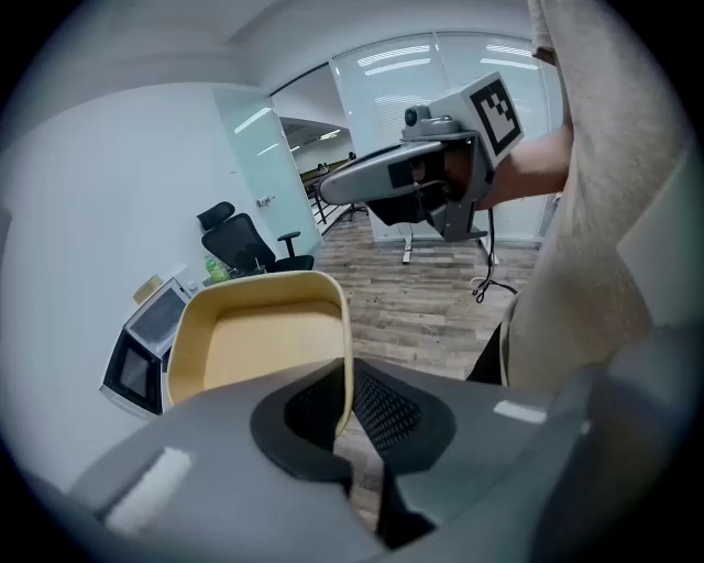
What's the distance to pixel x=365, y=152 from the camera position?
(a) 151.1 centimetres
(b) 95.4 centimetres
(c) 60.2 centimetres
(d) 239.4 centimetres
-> a
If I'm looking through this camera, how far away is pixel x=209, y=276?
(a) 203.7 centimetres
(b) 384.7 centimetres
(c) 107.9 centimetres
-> c
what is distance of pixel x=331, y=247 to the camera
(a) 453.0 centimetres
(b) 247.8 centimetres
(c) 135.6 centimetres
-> b
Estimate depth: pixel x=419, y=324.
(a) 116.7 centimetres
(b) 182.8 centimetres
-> a
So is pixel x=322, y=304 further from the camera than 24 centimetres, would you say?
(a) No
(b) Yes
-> a
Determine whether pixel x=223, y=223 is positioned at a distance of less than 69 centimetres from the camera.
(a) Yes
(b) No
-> b
